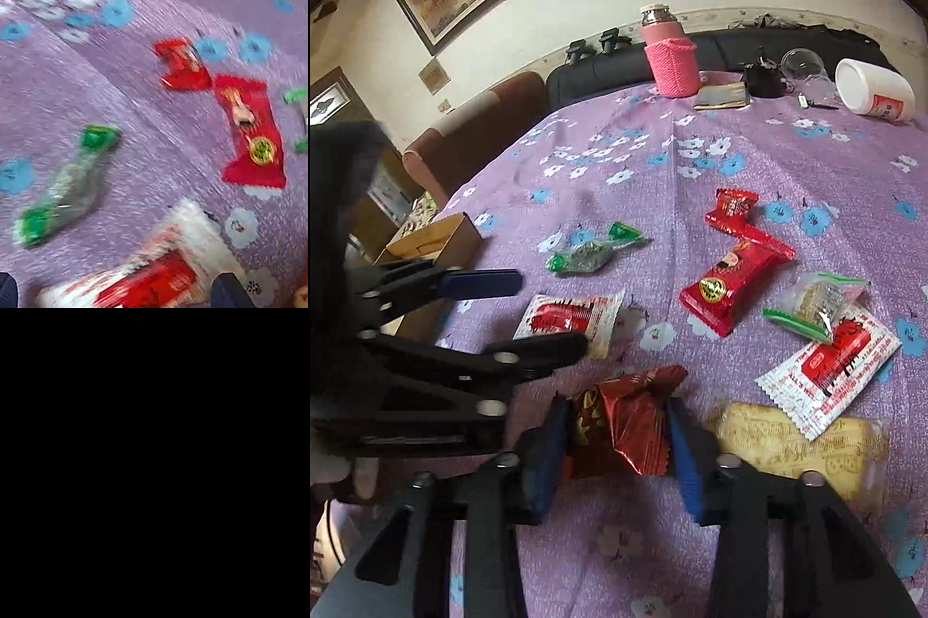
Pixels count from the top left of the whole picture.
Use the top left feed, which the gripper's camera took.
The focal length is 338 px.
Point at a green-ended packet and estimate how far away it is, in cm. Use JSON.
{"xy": [66, 187], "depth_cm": 13.9}
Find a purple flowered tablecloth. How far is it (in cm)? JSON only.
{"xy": [63, 39], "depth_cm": 20.5}
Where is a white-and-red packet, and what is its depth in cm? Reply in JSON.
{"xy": [139, 302], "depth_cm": 12.1}
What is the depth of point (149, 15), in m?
0.214
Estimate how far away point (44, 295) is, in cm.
13.2
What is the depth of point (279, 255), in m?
0.139
